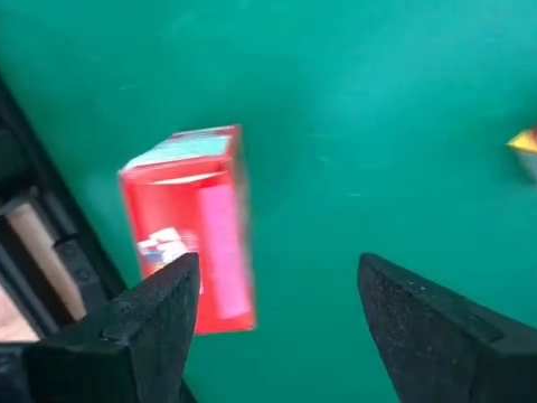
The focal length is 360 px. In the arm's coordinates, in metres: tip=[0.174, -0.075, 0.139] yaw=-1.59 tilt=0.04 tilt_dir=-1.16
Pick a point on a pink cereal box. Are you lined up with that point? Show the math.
Pink cereal box: at (194, 230)
Spot straight below the gripper: (254, 164)
Gap right in the image ≈ -0.029 m
Gap up in the image ≈ 0.002 m
Image right, in the arm's axes = (cos(yaw), sin(yaw)) = (cos(-1.59), sin(-1.59)) = (-0.019, -1.000)
Image up, in the arm's axes = (-sin(yaw), cos(yaw)) = (1.000, -0.019)
Move = gap right · image right + gap up · image up = -0.029 · (-0.019, -1.000) + 0.002 · (1.000, -0.019) = (0.003, 0.029) m
Goal = tip + move = (0.174, -0.075) + (0.003, 0.029) = (0.177, -0.046) m
Length of the move = √(0.003² + 0.029²) = 0.029 m
Lined up (within 0.02 m)? 0.029 ≥ 0.02, so no
